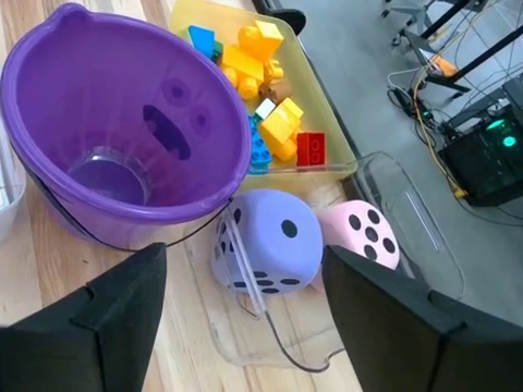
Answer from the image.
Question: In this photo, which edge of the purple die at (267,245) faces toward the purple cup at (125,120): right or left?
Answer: Left.

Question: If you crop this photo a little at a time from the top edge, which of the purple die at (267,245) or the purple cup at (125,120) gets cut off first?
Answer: The purple cup.

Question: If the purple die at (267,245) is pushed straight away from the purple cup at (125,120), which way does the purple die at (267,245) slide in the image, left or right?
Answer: Right.

